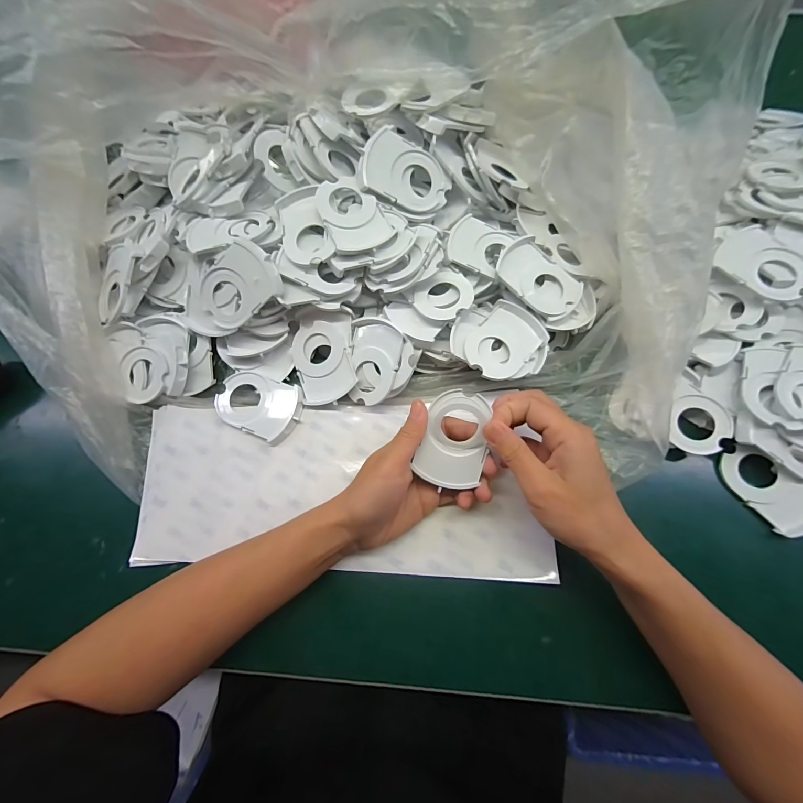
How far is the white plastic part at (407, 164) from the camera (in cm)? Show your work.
Edges: (364, 148), (446, 202)
Physical span ≈ 9.1 cm
Span in pixels = √((446 - 364)² + (202 - 148)²) = 98 px
Focal length ≈ 350 px
Distance = focal length · physical span / span in pixels = 350 · 9.1 / 98 = 32.5 cm
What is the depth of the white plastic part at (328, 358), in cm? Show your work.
Edges: (323, 310), (323, 404)
Physical span ≈ 9.1 cm
Span in pixels = 404 - 310 = 94 px
Distance = focal length · physical span / span in pixels = 350 · 9.1 / 94 = 33.9 cm
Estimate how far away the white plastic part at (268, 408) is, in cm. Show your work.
Edges: (224, 382), (299, 415)
Physical span ≈ 7.8 cm
Span in pixels = √((299 - 224)² + (415 - 382)²) = 82 px
Distance = focal length · physical span / span in pixels = 350 · 7.8 / 82 = 33.3 cm
